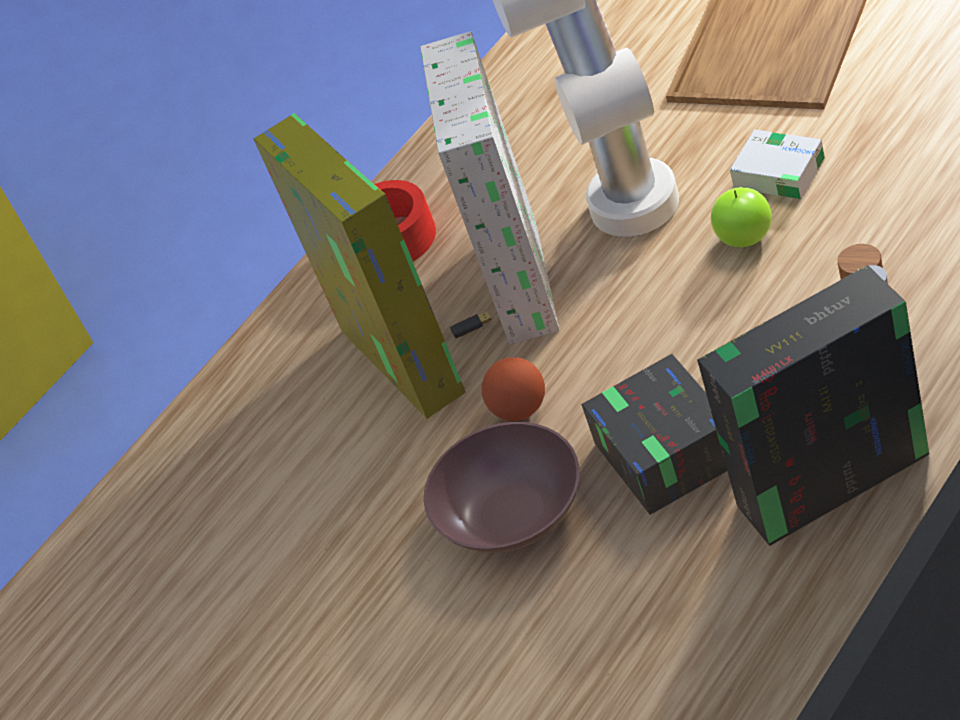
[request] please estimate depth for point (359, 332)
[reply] Around 2.09 metres
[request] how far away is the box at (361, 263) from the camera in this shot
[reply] Around 1.88 metres
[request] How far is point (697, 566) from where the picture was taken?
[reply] Around 1.82 metres
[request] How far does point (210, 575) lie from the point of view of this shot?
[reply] Around 1.98 metres
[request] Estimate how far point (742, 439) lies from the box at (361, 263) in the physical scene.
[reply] Around 0.43 metres
